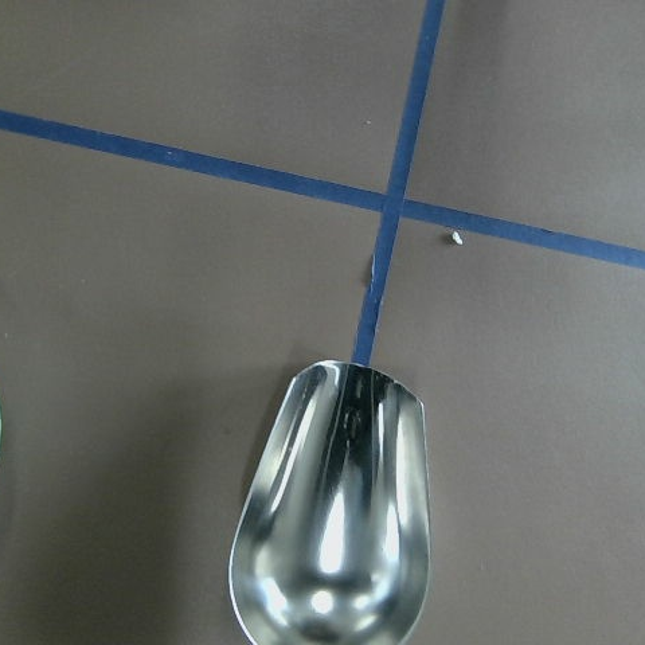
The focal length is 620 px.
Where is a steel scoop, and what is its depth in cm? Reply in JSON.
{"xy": [328, 563], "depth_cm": 30.2}
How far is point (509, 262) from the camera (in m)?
0.343
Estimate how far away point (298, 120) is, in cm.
33.5
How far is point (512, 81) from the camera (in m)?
0.344
